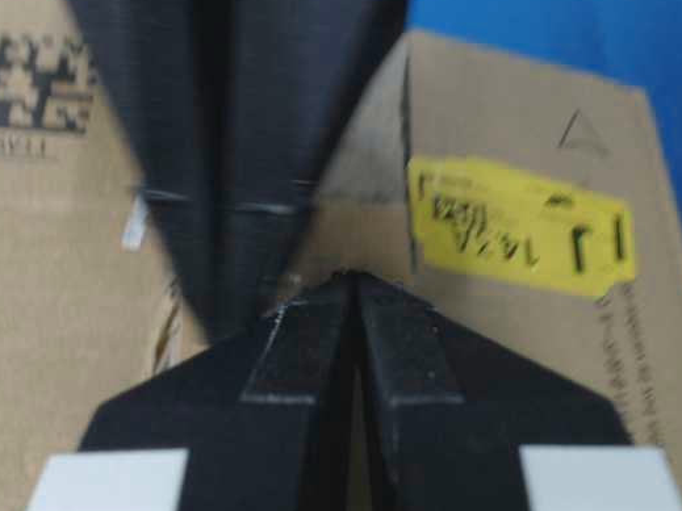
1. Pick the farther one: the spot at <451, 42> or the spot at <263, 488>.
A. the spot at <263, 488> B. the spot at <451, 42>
B
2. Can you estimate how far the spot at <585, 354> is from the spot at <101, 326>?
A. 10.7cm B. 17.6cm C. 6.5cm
A
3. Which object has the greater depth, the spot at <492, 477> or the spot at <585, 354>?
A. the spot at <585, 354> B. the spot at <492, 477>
A
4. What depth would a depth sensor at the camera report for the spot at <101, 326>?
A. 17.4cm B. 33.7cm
A
